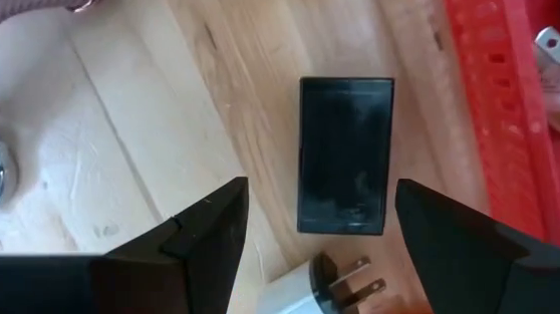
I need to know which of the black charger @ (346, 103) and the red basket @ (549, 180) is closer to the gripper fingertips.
The black charger
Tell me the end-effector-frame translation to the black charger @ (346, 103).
Right: 9 mm, up: 25 mm, forward: 19 mm
